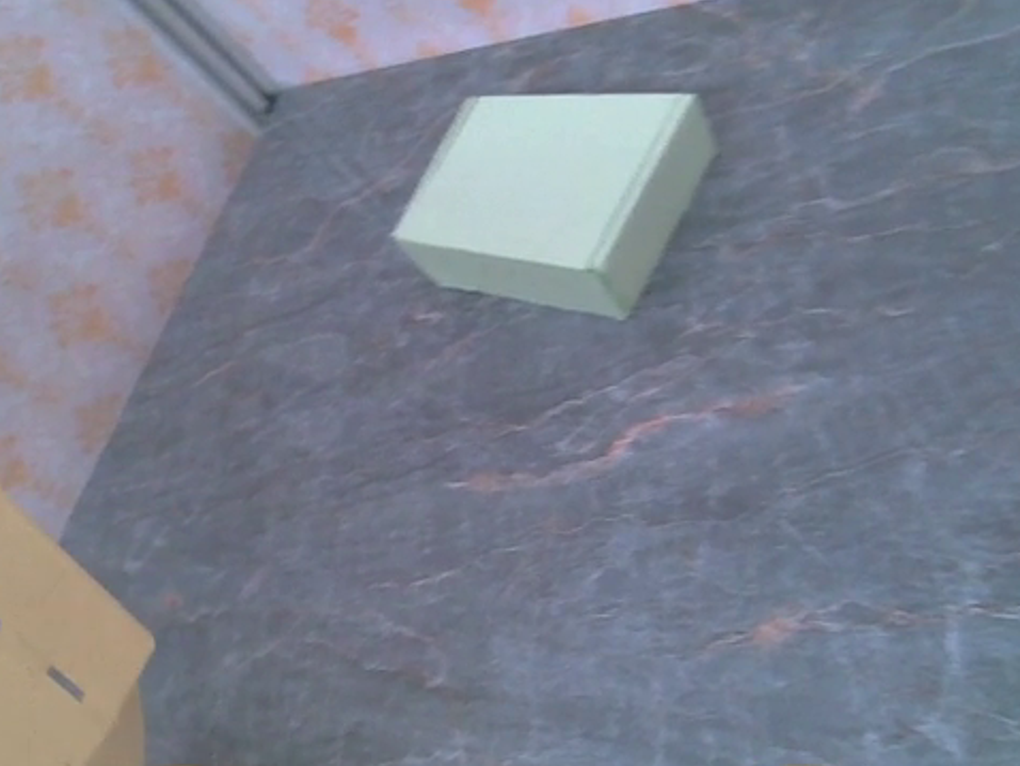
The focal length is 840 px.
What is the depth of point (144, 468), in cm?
61.2
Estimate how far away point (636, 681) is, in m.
0.342
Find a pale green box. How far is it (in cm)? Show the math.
Position in the image: (553, 199)
Endpoints: (533, 302), (571, 97)
Span in pixels = √((571 - 533)² + (302 - 97)²) = 208 px
Real span ≈ 10.9 cm
Distance = focal length × real span / span in pixels = 840 × 10.9 / 208 = 44.0 cm
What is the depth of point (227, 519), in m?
0.535
